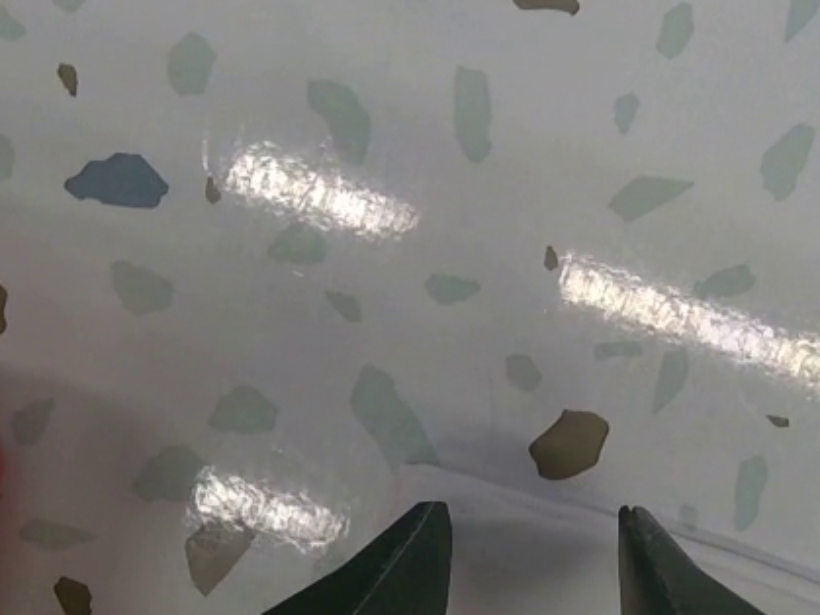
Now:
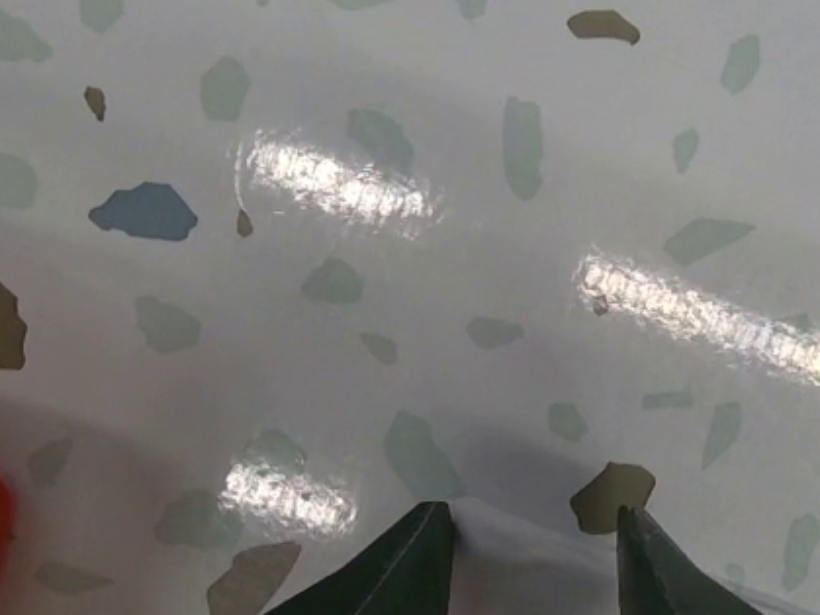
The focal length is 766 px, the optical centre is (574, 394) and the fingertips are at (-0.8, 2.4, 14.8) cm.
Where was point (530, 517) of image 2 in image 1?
[493, 465]
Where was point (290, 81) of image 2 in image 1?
[252, 55]
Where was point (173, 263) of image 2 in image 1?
[145, 229]
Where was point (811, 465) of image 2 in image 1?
[756, 408]
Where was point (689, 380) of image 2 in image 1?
[638, 330]
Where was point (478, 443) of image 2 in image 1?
[439, 394]
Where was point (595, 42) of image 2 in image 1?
[538, 13]
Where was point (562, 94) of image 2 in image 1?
[508, 63]
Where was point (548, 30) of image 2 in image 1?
[493, 3]
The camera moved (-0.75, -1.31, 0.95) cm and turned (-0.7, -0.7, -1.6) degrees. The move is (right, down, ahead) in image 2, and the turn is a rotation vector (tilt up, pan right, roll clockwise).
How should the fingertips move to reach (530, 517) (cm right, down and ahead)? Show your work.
Match in image 1: (493, 465)
Lens distortion: small
Without the rotation = (493, 465) rotated by (0.7, 0.7, 1.6) degrees = (501, 453)
Parallax in y = 453 - 517 = -64 px
Pixels from centre = 453 - 394 = 59 px
Depth = (focal length * move down - pixels from centre * move ahead) / parallax = (766 * (-1.31) - 59 * 0.95) / (-64) = (-1003.46 - 56.05) / (-64) = -1059.51 / (-64) = 16.6 cm
Right of the camera = (x - centre x) * depth / focal length = (530 - 574) * 16.6 / 766 = -1.0 cm
Down from the camera = (y - centre y) * depth / focal length = (517 - 394) * 16.6 / 766 = 2.7 cm
Offset = (right, down, depth) - fingertips = (-1.0, 2.7, 16.6) - (-0.8, 2.4, 14.8) = (-0.2, 0.3, 1.8) cm
Would the fingertips close on that exact spot? maybe
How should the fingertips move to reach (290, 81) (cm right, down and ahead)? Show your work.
Match in image 1: (252, 55)
Lens distortion: small
Without the rotation = (252, 55) rotated by (0.7, 0.7, 1.6) degrees = (271, 37)
Parallax in y = 37 - 81 = -44 px
Pixels from centre = 37 - 394 = -357 px
Depth = (focal length * move down - pixels from centre * move ahead) / parallax = (766 * (-1.31) - (-357) * 0.95) / (-44) = (-1003.46 - (-339.15)) / (-44) = -664.31 / (-44) = 15.1 cm
Right of the camera = (x - centre x) * depth / focal length = (290 - 574) * 15.1 / 766 = -5.6 cm
Down from the camera = (y - centre y) * depth / focal length = (81 - 394) * 15.1 / 766 = -6.2 cm
Offset = (right, down, depth) - fingertips = (-5.6, -6.2, 15.1) - (-0.8, 2.4, 14.8) = (-4.8, -8.6, 0.3) cm
Would the fingertips close on that exact spot? no
